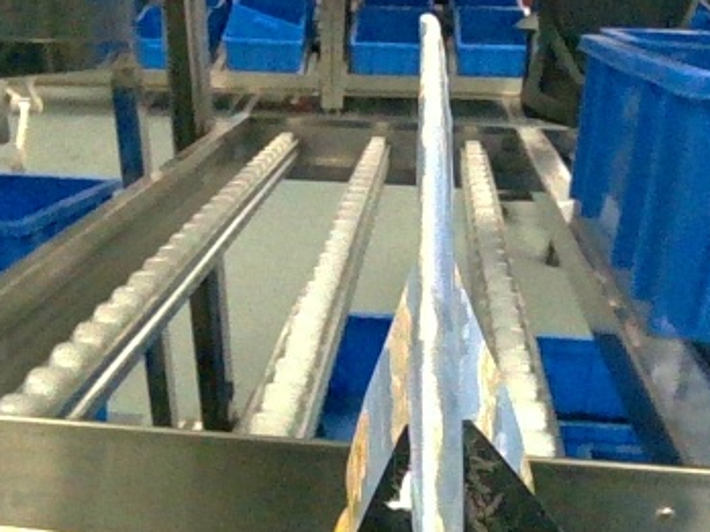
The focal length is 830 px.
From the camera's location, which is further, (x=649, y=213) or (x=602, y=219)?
(x=602, y=219)

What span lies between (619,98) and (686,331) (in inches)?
8.59

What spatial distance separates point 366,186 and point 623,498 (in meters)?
0.70

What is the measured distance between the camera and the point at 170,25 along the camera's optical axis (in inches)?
44.63

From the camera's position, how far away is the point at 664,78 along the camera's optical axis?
525mm

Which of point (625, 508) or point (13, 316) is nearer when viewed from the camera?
point (625, 508)

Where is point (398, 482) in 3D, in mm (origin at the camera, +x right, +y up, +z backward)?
(4, -21, -80)

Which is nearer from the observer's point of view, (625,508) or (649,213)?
(625,508)

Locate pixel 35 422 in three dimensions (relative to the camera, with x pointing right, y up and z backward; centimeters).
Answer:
(-16.8, -8.3, -43.7)

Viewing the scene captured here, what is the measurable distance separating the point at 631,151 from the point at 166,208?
527 millimetres

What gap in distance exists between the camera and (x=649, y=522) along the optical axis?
1.387ft

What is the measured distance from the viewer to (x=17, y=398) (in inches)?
19.91

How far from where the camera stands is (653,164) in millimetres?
564

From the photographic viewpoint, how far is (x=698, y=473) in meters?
0.41

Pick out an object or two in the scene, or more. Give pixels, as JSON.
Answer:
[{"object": "bag", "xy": [439, 374]}]

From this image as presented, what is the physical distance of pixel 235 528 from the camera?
448mm

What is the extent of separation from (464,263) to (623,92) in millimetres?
231

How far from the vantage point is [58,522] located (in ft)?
1.51
